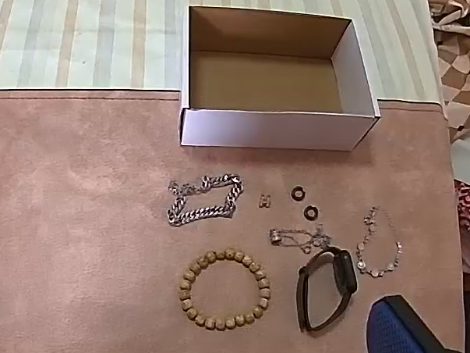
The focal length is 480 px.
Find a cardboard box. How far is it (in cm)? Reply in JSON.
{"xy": [266, 78], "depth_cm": 50.4}
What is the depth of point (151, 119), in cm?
48.0
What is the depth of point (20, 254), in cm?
41.6
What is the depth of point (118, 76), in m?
0.502
